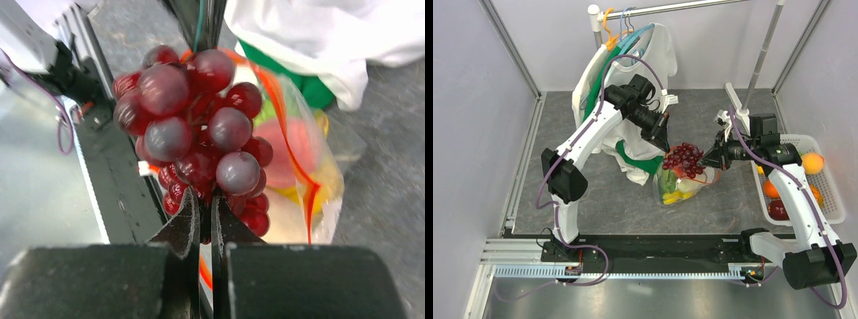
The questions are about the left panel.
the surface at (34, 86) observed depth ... 68.9 cm.
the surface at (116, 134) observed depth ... 52.6 cm.
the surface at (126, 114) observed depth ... 11.7 cm.
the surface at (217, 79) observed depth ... 12.4 cm.
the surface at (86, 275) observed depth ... 3.2 cm.
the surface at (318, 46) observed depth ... 33.9 cm.
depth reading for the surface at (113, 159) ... 51.4 cm.
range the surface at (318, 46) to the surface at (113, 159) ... 40.7 cm.
